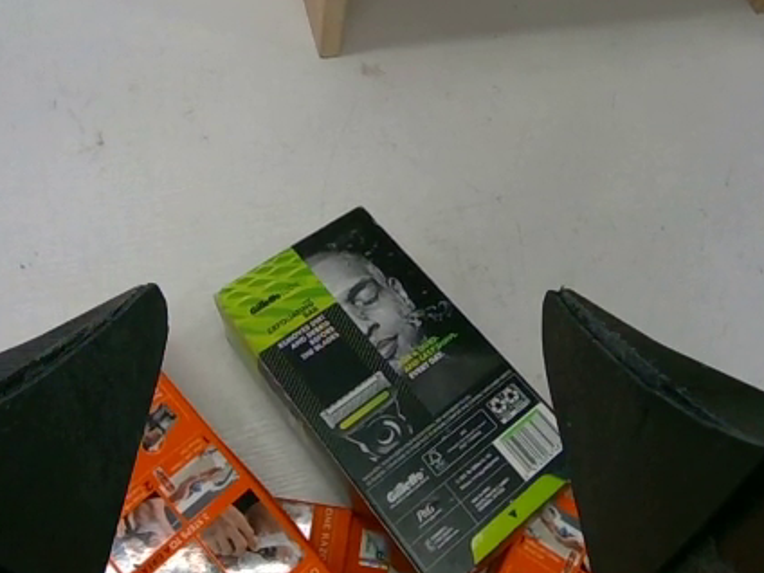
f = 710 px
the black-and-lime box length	17.5 centimetres
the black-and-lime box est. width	9.3 centimetres
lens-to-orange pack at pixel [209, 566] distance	30.6 centimetres
